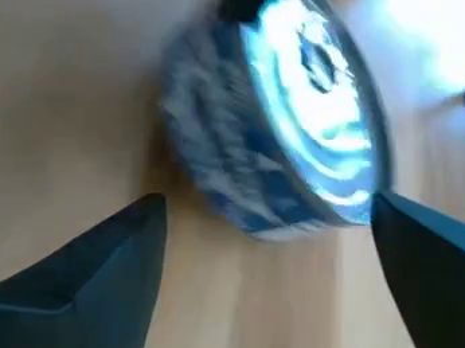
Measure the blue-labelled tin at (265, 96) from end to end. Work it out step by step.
Physical span: about 5.7 cm
Opposite edges: (231, 22), (326, 226)
Apparent span = sqrt((326 - 231)^2 + (226 - 22)^2) = 225 px
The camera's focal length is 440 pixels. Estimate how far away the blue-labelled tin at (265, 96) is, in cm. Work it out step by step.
Distance from the camera = focal length * physical span / apparent span = 440 * 5.7 / 225 = 11.1 cm
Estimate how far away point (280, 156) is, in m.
0.11
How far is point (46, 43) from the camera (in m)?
0.13
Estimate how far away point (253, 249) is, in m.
0.15
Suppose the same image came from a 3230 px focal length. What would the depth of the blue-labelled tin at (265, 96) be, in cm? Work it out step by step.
Distance from the camera = focal length * physical span / apparent span = 3230 * 5.7 / 225 = 81.8 cm
